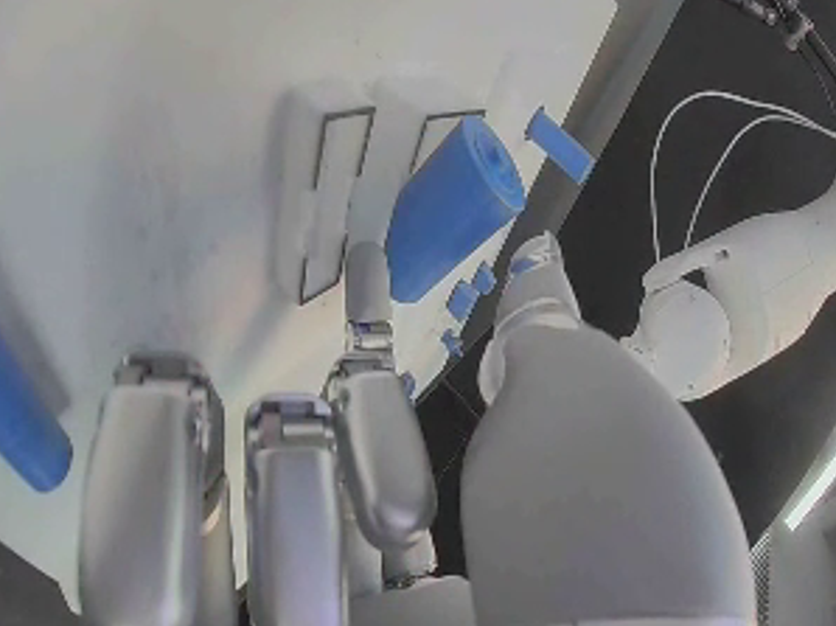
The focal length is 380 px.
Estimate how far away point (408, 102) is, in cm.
10.3
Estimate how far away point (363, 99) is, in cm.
9.4
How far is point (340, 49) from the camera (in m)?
0.086
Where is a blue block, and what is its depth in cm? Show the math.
Pixel: (554, 138)
Edge pixels: (532, 119), (588, 174)
Apparent span = sqrt((588 - 532)**2 + (174 - 119)**2) = 78 px
Physical span ~ 4.3 cm
Depth = focal length * physical span / apparent span = 380 * 4.3 / 78 = 20.9 cm
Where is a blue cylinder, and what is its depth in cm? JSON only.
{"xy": [467, 192], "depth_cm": 11.6}
